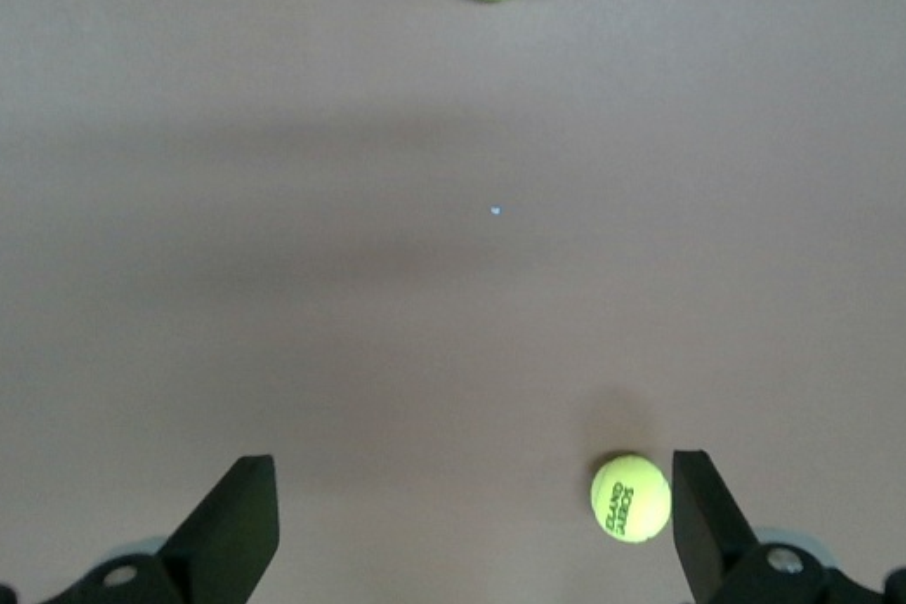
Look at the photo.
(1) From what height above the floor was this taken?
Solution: 53.9 cm
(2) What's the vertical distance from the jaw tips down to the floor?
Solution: 39.3 cm
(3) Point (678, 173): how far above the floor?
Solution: 0.0 cm
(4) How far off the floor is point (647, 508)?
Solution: 6.0 cm
